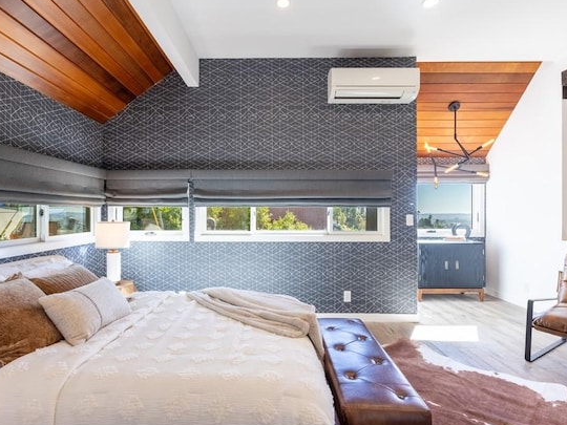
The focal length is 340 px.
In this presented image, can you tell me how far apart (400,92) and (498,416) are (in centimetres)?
276

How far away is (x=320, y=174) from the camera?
3.60 m

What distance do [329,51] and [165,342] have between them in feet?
10.2

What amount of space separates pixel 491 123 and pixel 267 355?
4476 mm

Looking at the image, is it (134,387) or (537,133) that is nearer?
(134,387)

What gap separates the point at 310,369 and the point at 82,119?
3.28m

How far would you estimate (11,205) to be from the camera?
2.58 metres

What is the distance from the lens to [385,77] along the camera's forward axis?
335cm

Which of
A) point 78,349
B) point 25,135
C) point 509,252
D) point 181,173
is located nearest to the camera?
point 78,349

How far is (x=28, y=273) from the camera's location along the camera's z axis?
7.06 feet

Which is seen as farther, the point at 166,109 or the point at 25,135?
the point at 166,109

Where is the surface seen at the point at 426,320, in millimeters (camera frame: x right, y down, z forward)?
(1587, 1199, 3811)

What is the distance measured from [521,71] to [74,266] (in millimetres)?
4959

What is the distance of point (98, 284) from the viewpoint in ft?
6.98

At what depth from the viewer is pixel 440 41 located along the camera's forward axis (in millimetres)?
3313

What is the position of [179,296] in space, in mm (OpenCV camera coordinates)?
(-821, 658, 2633)

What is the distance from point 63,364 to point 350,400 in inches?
50.8

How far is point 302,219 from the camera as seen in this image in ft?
12.8

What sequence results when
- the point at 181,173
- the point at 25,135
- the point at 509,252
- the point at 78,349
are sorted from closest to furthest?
the point at 78,349, the point at 25,135, the point at 181,173, the point at 509,252

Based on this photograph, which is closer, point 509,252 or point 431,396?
point 431,396

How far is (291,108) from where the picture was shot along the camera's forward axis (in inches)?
145

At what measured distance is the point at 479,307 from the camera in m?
4.31

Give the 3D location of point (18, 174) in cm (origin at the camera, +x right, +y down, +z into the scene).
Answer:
(-192, -27, 239)
